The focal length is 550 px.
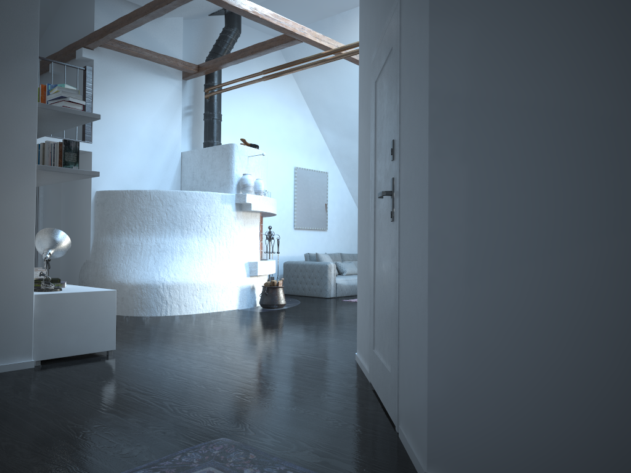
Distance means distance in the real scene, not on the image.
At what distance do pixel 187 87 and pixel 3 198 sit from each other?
5447 millimetres

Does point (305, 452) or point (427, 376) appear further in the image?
point (305, 452)

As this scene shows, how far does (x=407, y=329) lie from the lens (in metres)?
2.34

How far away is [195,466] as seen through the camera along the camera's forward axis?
6.89 feet

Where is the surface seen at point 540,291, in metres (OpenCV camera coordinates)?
(0.71, 0.17, 1.72)

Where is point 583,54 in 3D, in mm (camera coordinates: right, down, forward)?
(809, -550, 1651)

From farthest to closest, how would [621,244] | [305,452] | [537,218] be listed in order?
1. [305,452]
2. [537,218]
3. [621,244]

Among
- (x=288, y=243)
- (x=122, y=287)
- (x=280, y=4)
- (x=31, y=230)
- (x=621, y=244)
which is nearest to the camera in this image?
(x=621, y=244)

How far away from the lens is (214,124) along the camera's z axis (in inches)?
334

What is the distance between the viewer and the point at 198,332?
5.45m

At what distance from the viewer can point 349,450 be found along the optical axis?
2.30m

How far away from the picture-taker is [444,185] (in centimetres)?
195

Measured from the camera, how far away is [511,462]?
177 centimetres

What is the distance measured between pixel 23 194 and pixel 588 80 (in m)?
3.56

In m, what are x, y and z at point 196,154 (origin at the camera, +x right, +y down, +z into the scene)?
(-1.76, -1.22, 8.13)

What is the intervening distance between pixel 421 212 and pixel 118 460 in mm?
1541

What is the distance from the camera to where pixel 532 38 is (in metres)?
1.75

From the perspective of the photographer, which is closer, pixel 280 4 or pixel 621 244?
pixel 621 244

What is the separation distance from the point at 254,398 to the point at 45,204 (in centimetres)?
597

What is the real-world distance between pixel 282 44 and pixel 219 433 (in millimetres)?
5721

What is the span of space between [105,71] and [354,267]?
216 inches

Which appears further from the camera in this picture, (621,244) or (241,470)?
(241,470)

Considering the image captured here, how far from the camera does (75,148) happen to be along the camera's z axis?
4158mm
